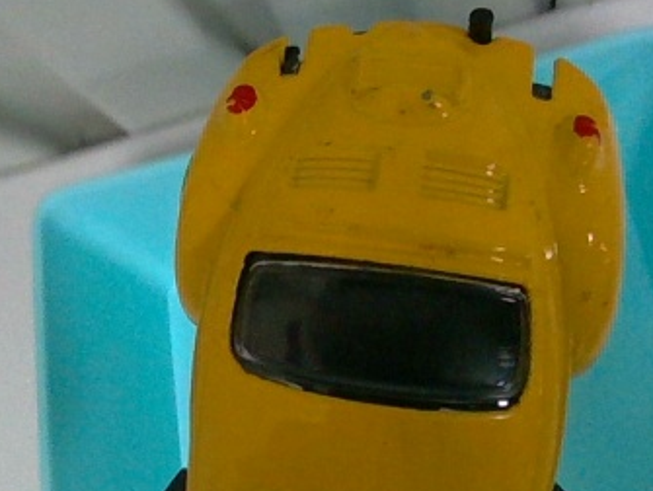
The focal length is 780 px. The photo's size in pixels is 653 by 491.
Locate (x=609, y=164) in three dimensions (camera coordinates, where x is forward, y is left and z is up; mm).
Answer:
(84, -29, 8)

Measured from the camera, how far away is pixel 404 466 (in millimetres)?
71

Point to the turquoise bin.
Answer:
[108, 417]

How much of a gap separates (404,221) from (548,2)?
34.2cm

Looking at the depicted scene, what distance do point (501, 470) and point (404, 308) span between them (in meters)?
0.018

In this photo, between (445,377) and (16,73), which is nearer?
(445,377)

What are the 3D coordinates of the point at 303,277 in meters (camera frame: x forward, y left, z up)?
(0.073, 0.002, -0.003)

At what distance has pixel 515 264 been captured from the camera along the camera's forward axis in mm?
73

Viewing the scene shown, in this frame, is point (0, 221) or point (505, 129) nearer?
point (505, 129)

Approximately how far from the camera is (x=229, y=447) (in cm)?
7.3

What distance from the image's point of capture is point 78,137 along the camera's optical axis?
407mm

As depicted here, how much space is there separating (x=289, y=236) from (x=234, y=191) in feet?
0.044

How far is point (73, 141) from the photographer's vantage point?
412 millimetres

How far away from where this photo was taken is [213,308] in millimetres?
76

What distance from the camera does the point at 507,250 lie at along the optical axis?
73 millimetres

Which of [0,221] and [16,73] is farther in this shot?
[0,221]

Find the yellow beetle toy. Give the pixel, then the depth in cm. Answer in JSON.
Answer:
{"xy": [381, 417], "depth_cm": 7.1}

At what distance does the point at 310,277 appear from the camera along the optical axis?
0.240 feet
